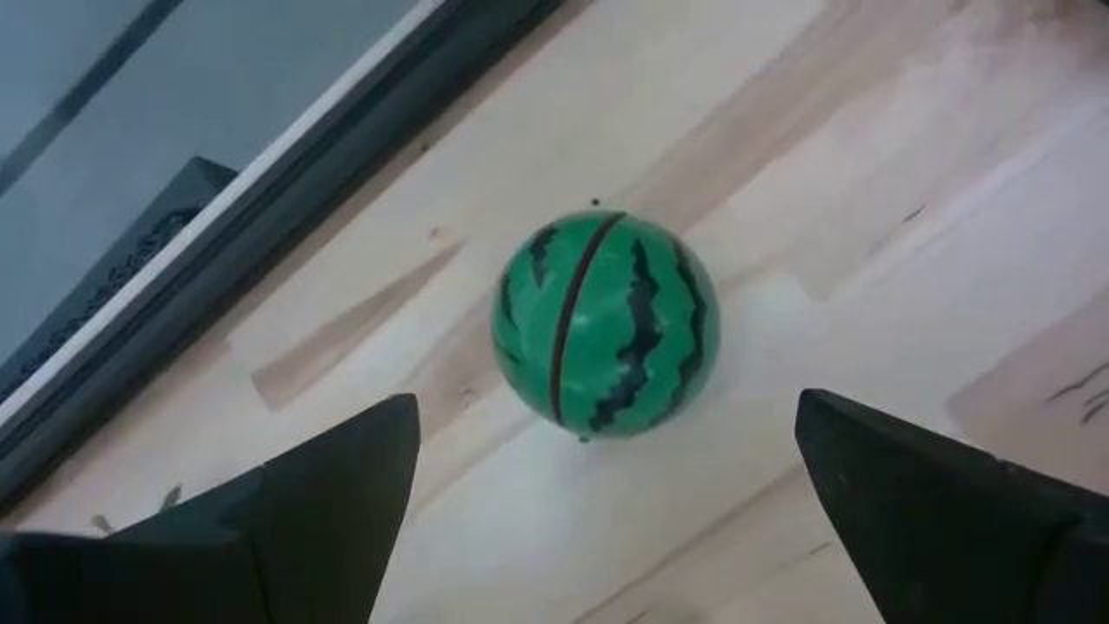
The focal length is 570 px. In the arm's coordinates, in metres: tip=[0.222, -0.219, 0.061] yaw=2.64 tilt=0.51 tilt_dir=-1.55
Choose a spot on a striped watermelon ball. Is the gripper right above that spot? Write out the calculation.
Striped watermelon ball: pixel (605, 325)
Spot straight below the gripper: (628, 401)
Gap right in the picture ≈ -0.004 m
Gap up in the picture ≈ 0.018 m
Picture right, in the arm's axes = (cos(yaw), sin(yaw)) = (cos(2.64), sin(2.64)) = (-0.877, 0.481)
Picture up, in the arm's axes = (-sin(yaw), cos(yaw)) = (-0.481, -0.877)
Move = gap right · picture right + gap up · picture up = -0.004 · (-0.877, 0.481) + 0.018 · (-0.481, -0.877) = (-0.005, -0.018) m
Target = tip + move = (0.222, -0.219) + (-0.005, -0.018) = (0.217, -0.237) m
Distance to move = √((-0.005)² + (-0.018)²) = 0.019 m
Lined up (within 0.02 m)? 0.019 < 0.02, so yes
